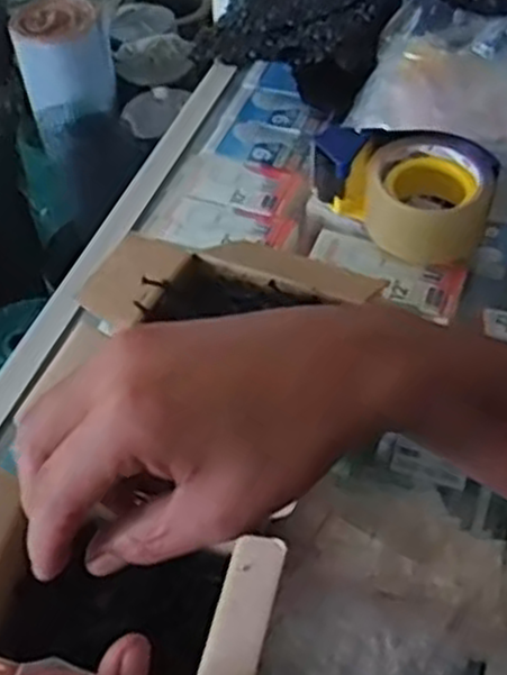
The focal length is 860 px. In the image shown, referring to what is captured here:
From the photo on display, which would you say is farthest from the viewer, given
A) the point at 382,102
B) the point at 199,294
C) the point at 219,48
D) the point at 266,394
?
the point at 219,48

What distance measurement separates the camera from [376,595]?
1.594 feet

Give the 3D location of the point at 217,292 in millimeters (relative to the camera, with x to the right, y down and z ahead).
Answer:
(-24, -31, 573)

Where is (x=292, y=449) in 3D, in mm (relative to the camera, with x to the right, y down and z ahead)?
(13, 39, 300)

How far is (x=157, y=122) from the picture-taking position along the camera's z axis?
3.613ft

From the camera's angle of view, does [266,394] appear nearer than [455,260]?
Yes

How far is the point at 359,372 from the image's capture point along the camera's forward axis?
0.977ft

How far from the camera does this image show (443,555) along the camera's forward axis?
0.505 metres

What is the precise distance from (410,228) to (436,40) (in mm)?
229

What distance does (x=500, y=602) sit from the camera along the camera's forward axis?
1.634 ft

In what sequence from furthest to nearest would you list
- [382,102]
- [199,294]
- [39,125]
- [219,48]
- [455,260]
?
[39,125], [219,48], [382,102], [455,260], [199,294]

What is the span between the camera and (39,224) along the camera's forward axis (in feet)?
3.521

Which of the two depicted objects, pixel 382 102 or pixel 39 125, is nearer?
pixel 382 102

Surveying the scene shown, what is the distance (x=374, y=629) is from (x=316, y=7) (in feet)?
2.058

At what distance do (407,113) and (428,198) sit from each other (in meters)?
0.074

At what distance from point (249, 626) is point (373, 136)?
0.430 m

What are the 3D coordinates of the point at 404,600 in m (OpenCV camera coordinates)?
(0.083, 0.145, 0.486)

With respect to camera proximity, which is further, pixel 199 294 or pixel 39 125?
pixel 39 125

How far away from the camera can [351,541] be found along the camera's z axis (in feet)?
1.641

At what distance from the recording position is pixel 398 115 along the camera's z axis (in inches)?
29.08

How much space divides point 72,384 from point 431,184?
46.0 cm

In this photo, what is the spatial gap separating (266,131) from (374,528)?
507 mm

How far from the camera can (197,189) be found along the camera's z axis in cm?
75.5
